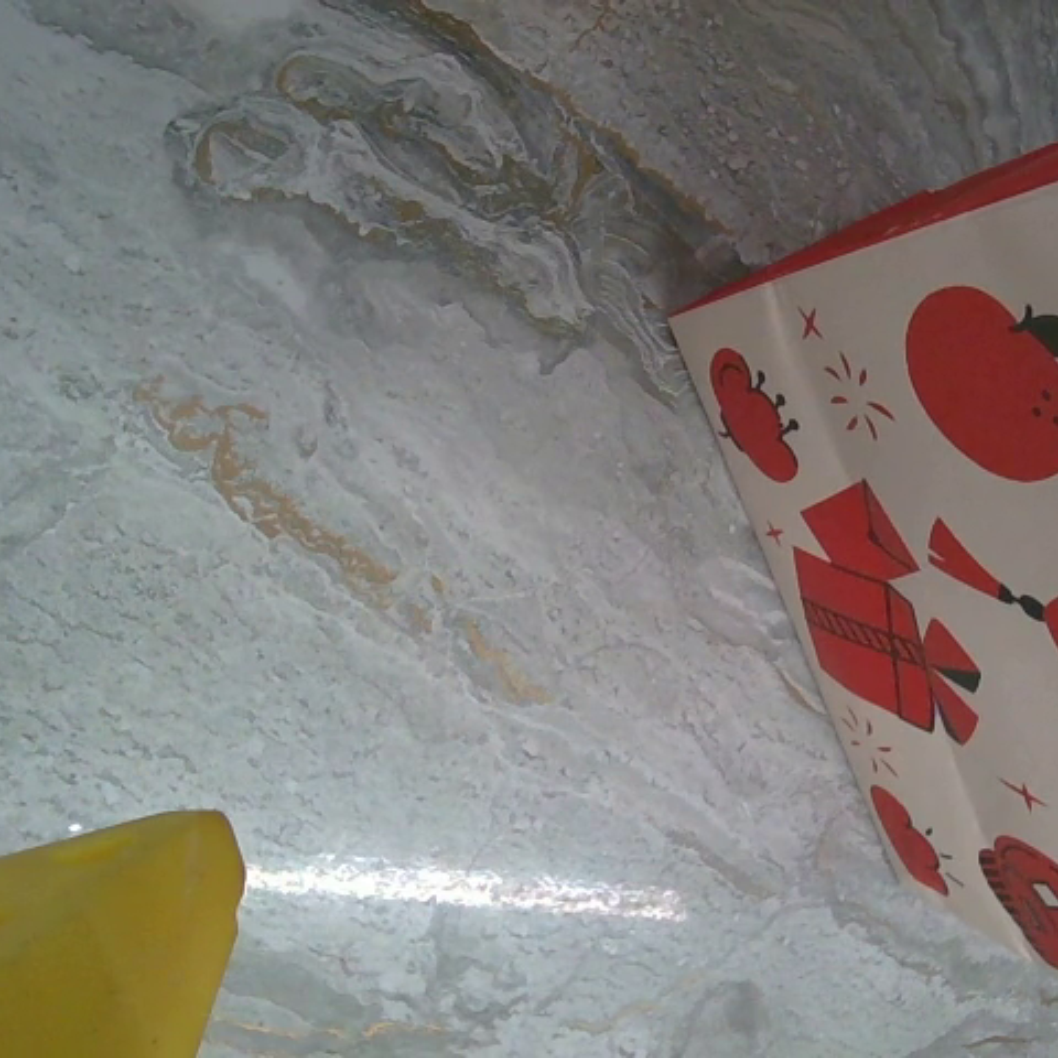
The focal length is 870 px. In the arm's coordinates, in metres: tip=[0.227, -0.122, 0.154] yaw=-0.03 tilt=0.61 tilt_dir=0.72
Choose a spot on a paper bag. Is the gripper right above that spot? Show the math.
Paper bag: at (1032, 413)
Spot straight below the gripper: (410, 647)
Gap right in the picture ≈ 0.081 m
Gap up in the picture ≈ 0.052 m
Picture right, in the arm's axes = (cos(yaw), sin(yaw)) = (cos(-0.03), sin(-0.03)) = (1.000, -0.030)
Picture up, in the arm's axes = (-sin(yaw), cos(yaw)) = (0.030, 1.000)
Move = gap right · picture right + gap up · picture up = 0.081 · (1.000, -0.030) + 0.052 · (0.030, 1.000) = (0.083, 0.050) m
Target = tip + move = (0.227, -0.122) + (0.083, 0.050) = (0.310, -0.072) m
Distance to move = √(0.083² + 0.050²) = 0.097 m
Lined up (within 0.02 m)? 0.097 ≥ 0.02, so no
